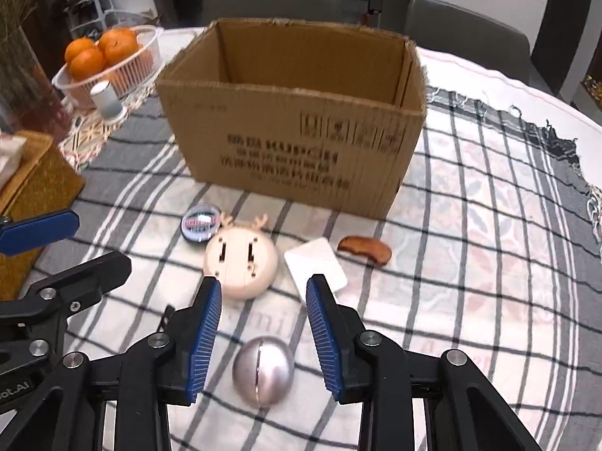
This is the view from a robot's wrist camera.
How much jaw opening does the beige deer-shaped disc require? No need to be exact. Roughly 7 cm.
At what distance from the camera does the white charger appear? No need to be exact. Roughly 26 cm.
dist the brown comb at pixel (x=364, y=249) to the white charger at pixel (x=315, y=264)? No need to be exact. Roughly 5 cm.
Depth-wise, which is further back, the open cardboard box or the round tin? The round tin.
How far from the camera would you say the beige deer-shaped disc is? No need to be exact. Roughly 26 cm.
